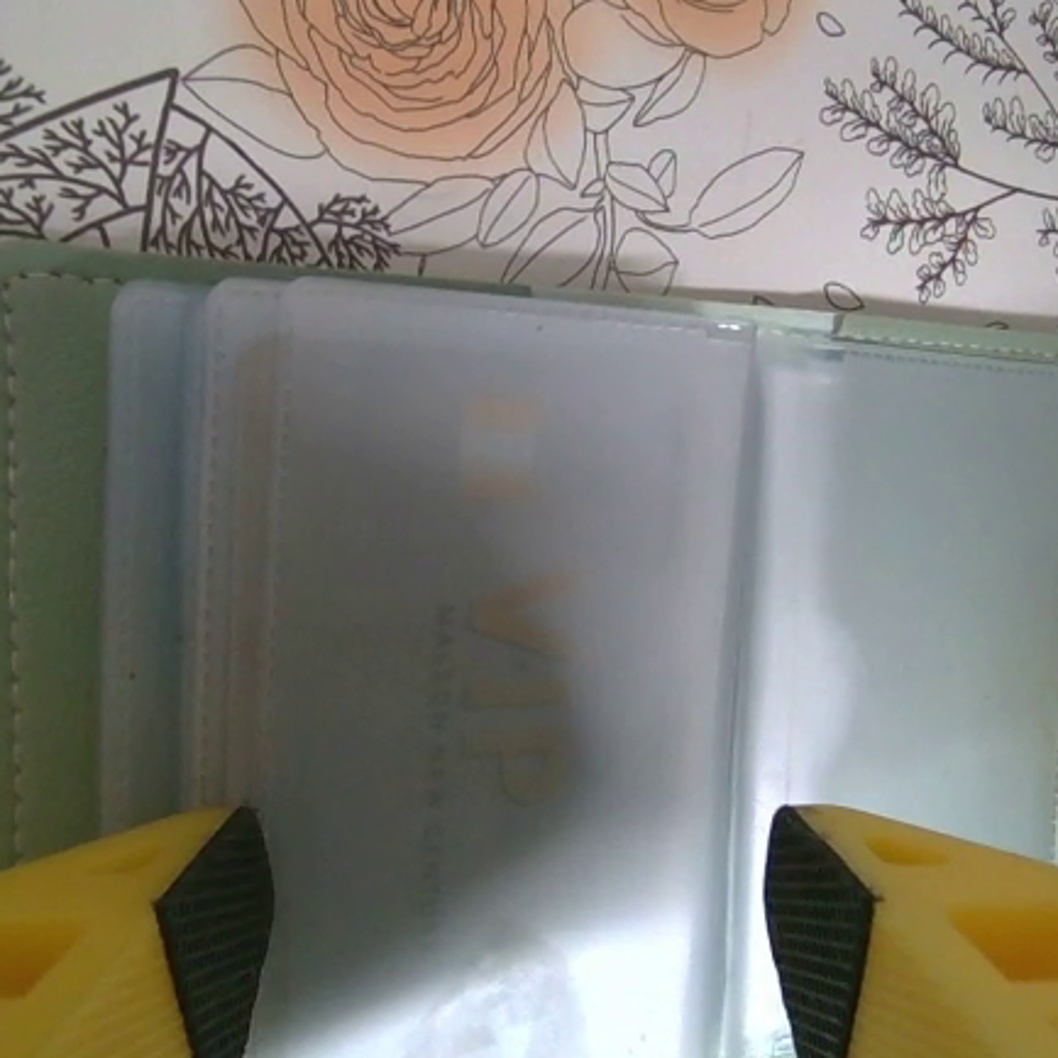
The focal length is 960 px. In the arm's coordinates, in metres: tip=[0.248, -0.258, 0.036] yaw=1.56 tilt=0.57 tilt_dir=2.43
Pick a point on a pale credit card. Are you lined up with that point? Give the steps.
Pale credit card: at (514, 651)
Going straight down, the gripper lands at: (473, 813)
Offset right in the image ~ 0.005 m
Offset up in the image ~ 0.017 m
Image right, in the arm's axes = (cos(yaw), sin(yaw)) = (cos(1.56), sin(1.56)) = (0.011, 1.000)
Image up, in the arm's axes = (-sin(yaw), cos(yaw)) = (-1.000, 0.011)
Move = offset right * image right + offset up * image up = 0.005 * (0.011, 1.000) + 0.017 * (-1.000, 0.011) = (-0.017, 0.005) m
Goal = tip + move = (0.248, -0.258) + (-0.017, 0.005) = (0.231, -0.253) m
Length of the move = sqrt((-0.017)**2 + 0.005**2) = 0.018 m
Lined up (within 0.02 m)? 0.018 < 0.02, so yes
